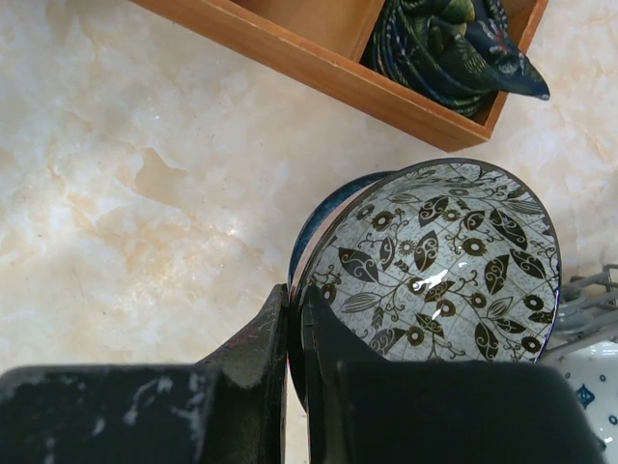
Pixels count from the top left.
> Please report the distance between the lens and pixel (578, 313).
7.2 inches.
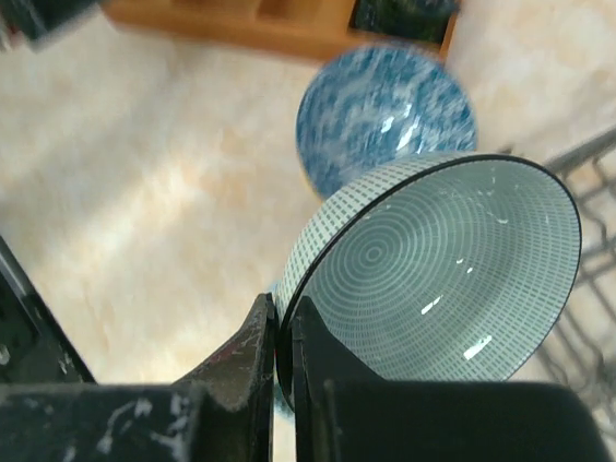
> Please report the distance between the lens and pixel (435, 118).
11.8 inches.
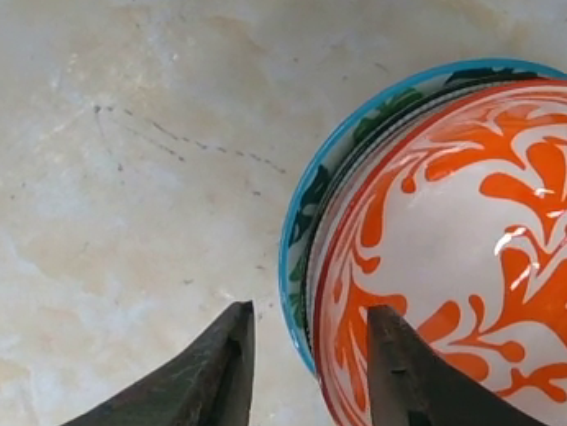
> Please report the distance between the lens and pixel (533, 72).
6.7 inches.
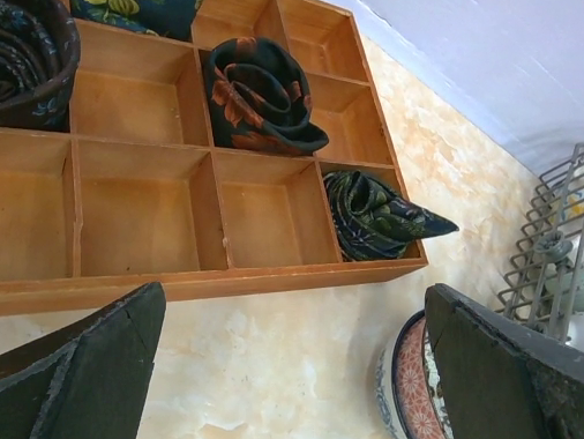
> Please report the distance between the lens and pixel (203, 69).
12.5 inches.
